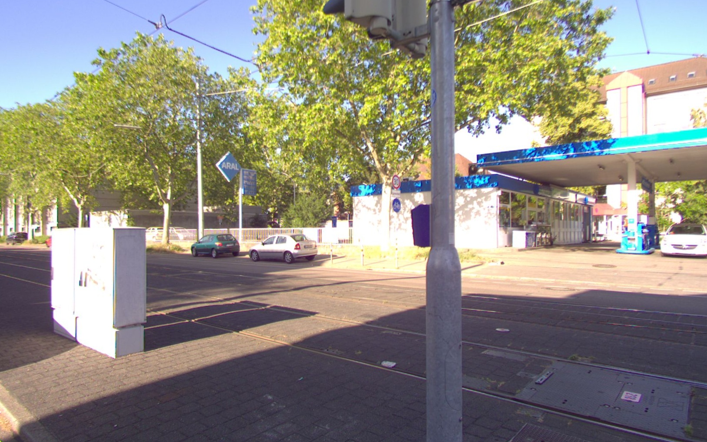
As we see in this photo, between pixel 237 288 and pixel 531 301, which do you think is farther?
pixel 237 288

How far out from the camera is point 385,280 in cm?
1276

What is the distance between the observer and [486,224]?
23.5 m

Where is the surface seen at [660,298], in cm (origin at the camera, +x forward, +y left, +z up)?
(933, -631, -155)

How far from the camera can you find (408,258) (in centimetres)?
2014

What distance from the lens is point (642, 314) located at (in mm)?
7136

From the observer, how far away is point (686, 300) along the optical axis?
352 inches

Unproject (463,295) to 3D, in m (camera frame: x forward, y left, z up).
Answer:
(9.26, -2.30, -1.51)

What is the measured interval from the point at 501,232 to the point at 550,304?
16354 mm

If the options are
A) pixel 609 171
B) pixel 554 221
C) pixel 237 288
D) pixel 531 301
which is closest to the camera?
pixel 531 301

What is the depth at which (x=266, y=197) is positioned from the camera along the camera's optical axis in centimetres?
6041

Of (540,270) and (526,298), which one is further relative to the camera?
(540,270)

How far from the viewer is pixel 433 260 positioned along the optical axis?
1946 cm

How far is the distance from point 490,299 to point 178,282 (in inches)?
320

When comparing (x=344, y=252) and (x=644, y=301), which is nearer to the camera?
(x=644, y=301)

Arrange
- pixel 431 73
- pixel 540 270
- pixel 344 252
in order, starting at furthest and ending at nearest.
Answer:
1. pixel 344 252
2. pixel 540 270
3. pixel 431 73

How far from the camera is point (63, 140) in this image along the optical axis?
38.0m

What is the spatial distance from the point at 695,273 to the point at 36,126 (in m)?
45.2

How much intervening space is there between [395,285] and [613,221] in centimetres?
4767

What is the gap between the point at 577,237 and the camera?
37.8 m

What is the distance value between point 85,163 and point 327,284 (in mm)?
31355

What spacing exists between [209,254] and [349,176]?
40313 mm

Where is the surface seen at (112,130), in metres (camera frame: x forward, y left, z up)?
(29.97, 17.24, 6.29)
